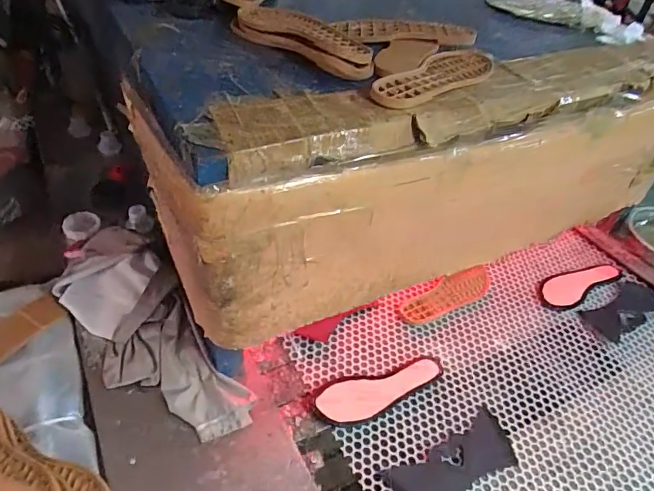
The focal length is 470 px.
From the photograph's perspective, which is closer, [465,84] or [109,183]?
[465,84]

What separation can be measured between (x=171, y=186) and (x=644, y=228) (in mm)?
1079

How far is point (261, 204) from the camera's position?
0.516 metres

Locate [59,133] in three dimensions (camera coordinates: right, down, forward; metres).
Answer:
(-0.666, -0.279, 1.165)

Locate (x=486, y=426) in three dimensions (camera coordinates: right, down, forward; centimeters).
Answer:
(25.4, 28.8, 74.3)

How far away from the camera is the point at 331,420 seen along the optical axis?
715 mm

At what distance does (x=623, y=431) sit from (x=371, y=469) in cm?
42.6

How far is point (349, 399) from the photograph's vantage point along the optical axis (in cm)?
73.4

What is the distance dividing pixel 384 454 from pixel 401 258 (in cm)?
29.0

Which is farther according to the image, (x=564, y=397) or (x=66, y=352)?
(x=564, y=397)

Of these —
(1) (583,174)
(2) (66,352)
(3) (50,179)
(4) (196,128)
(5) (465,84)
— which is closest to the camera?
(4) (196,128)

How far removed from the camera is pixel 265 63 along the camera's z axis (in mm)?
660

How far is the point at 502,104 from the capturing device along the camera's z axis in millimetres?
618

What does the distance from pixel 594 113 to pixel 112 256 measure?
83.7 centimetres

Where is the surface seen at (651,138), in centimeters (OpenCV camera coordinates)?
(58.4, -19.2, 84.2)

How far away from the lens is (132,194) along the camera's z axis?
1070 mm

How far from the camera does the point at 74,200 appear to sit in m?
1.087

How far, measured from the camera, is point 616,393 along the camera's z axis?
818 millimetres

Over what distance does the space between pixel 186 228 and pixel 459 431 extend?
0.519 meters

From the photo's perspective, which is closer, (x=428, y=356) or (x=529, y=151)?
(x=529, y=151)

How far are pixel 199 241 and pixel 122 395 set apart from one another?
12.33 inches

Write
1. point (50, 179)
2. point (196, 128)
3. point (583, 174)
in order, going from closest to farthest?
point (196, 128), point (583, 174), point (50, 179)

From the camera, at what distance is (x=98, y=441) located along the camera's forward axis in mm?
639
